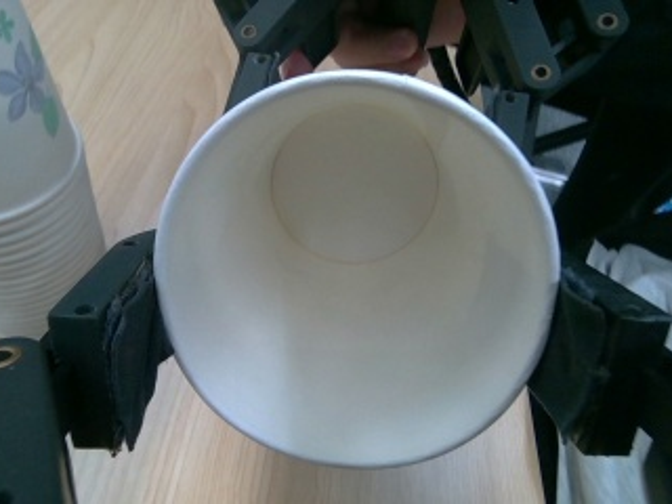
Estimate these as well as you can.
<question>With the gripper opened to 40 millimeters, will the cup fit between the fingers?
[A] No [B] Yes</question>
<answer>A</answer>
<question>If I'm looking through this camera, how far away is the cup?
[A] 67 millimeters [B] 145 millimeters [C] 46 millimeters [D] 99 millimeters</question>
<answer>B</answer>
